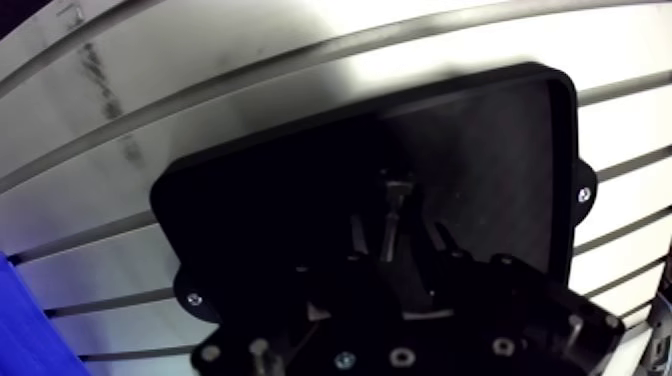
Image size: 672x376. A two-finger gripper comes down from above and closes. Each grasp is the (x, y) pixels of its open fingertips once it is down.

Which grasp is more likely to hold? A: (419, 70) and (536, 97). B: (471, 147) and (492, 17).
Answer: B

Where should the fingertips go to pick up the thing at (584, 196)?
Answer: [[409, 137], [414, 62]]

